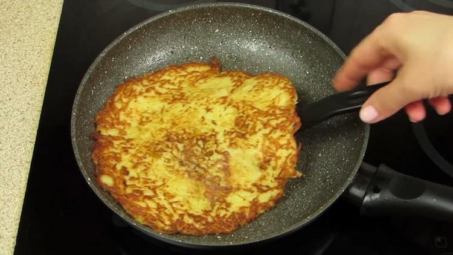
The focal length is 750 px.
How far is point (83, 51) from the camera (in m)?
0.75
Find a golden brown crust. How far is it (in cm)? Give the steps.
Position in the image: (197, 147)
Endpoints: (94, 161), (297, 129)
Size in pixels = √((297 − 94)² + (161 − 129)²) = 206 px
Real size ≈ 18.0 cm
Depth = focal length × real size / size in pixels = 750 × 18.0 / 206 = 65.5 cm
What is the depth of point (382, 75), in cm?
65.0
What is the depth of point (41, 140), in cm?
68.5
